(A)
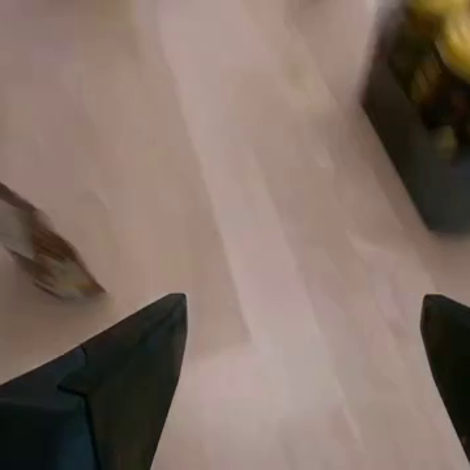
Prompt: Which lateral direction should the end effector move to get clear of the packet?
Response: Right

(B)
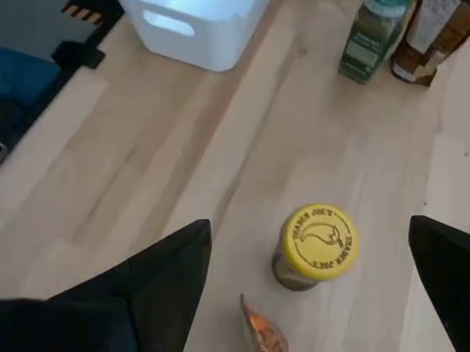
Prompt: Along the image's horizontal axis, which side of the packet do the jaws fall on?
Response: Left

